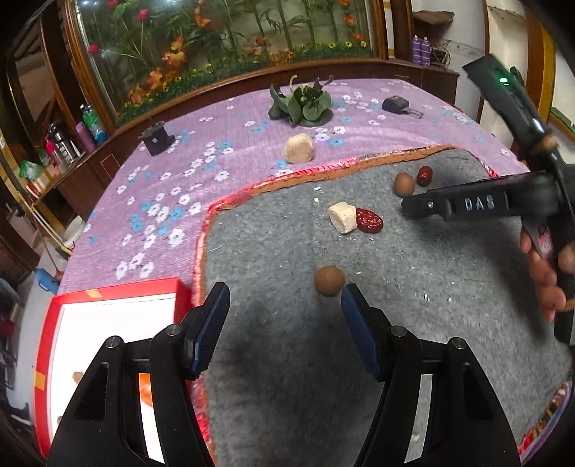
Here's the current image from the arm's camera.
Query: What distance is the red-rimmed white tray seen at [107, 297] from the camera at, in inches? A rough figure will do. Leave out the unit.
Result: 7
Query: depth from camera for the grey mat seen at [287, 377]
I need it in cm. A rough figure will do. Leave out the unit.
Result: 13
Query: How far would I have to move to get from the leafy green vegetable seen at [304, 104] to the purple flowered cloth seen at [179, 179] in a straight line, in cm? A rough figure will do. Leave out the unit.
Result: 26
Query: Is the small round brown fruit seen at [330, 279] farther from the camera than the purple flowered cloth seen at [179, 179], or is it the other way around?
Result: purple flowered cloth
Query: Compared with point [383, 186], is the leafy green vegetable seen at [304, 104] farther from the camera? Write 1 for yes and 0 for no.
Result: 1
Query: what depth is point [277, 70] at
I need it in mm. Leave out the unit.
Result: 998
